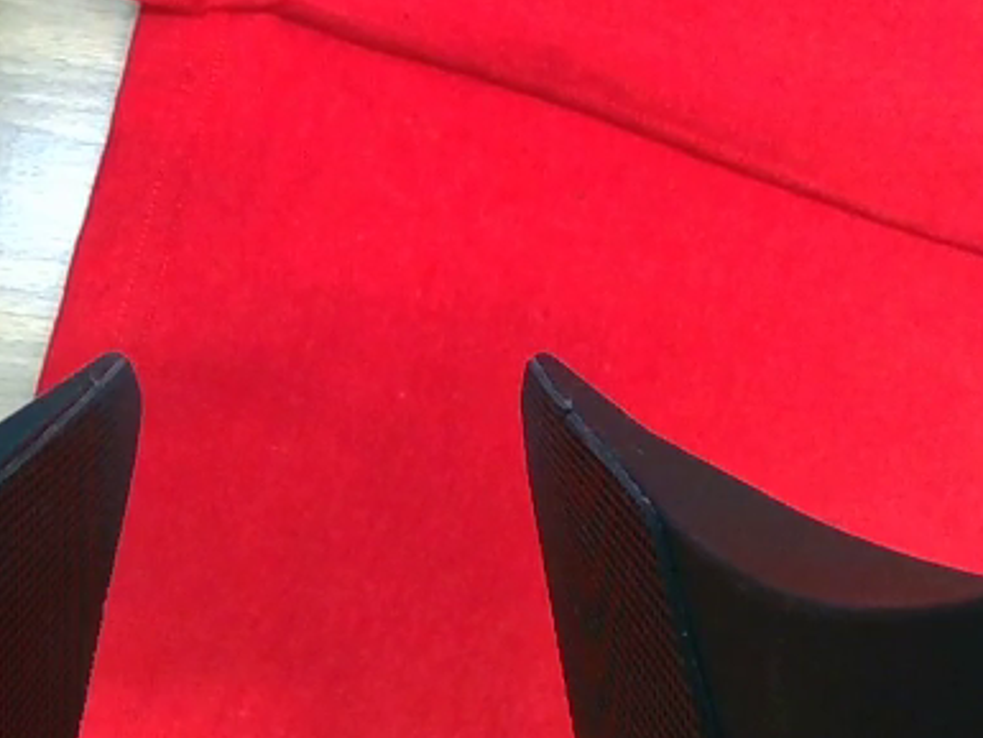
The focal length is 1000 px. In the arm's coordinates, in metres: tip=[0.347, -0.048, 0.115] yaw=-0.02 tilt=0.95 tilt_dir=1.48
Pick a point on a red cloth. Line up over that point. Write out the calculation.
Red cloth: pixel (611, 37)
Spot straight below the gripper: (303, 358)
Error right in the image ≈ 0.075 m
Error up in the image ≈ 0.080 m
Image right, in the arm's axes = (cos(yaw), sin(yaw)) = (cos(-0.02), sin(-0.02)) = (1.000, -0.020)
Image up, in the arm's axes = (-sin(yaw), cos(yaw)) = (0.020, 1.000)
Move = error right × image right + error up × image up = 0.075 × (1.000, -0.020) + 0.080 × (0.020, 1.000) = (0.077, 0.079) m
Target = tip + move = (0.347, -0.048) + (0.077, 0.079) = (0.424, 0.031) m
Length of the move = √(0.077² + 0.079²) = 0.110 m
Lined up already (within 0.02 m)? 0.110 ≥ 0.02, so no
